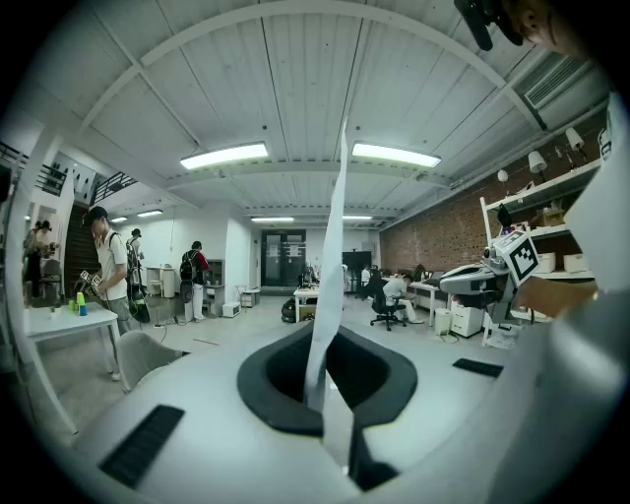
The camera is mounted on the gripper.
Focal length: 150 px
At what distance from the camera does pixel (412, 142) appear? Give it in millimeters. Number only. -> 1603
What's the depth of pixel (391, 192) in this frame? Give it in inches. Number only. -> 124.0
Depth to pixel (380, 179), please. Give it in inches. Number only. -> 105.9
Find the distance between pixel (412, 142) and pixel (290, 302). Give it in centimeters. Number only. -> 360.5
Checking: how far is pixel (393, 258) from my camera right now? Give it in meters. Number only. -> 4.646
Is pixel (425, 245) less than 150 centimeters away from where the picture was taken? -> no
